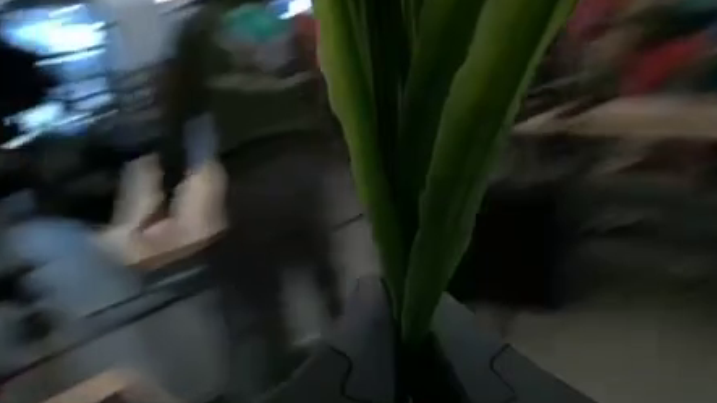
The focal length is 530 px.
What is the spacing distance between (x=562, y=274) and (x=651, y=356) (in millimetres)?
657

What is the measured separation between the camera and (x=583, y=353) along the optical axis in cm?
220.1

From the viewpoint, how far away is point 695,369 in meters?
2.035

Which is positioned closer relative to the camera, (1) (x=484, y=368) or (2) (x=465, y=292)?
(1) (x=484, y=368)

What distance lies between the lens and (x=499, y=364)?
2.70 inches

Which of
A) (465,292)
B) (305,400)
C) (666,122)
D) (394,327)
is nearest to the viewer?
(305,400)

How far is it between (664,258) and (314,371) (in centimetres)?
331.0

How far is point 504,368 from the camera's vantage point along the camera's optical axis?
0.068 metres

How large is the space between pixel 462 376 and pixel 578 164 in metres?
2.975

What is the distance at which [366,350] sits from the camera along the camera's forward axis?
7.3cm

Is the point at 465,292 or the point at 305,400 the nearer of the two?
the point at 305,400

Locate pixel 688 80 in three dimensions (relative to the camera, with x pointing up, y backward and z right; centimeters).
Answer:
(58.8, -257.6, 160.1)

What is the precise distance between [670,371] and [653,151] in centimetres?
120.4

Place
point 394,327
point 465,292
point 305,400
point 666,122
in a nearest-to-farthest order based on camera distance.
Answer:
point 305,400, point 394,327, point 666,122, point 465,292

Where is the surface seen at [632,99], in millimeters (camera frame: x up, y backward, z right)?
(519, -2706, 1392)

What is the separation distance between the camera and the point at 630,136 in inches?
87.52

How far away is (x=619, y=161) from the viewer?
2.799 m

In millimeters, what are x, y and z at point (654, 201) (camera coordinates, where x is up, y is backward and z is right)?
(-1, -2568, 1435)

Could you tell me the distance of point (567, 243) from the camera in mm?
2726

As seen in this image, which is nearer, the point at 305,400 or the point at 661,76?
the point at 305,400

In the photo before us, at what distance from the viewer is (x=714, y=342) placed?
218.5cm

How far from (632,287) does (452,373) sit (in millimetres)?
2961

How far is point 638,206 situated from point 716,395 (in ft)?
3.208
